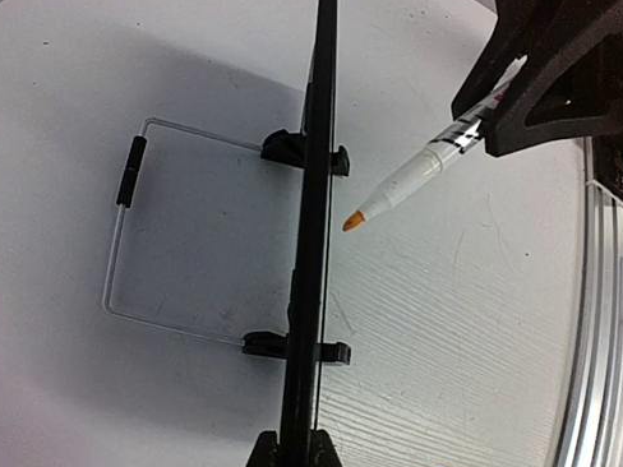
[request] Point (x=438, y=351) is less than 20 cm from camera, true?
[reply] no
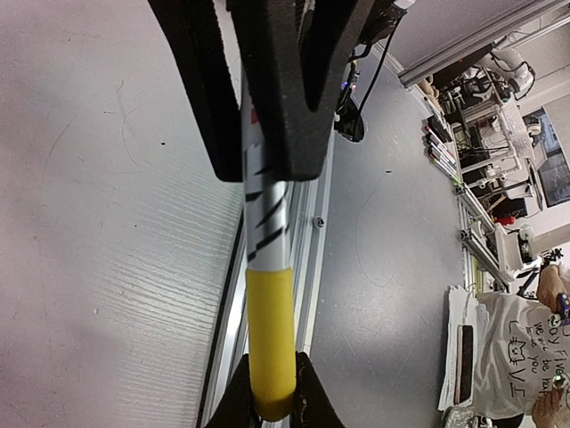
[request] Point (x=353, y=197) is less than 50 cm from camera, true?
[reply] yes
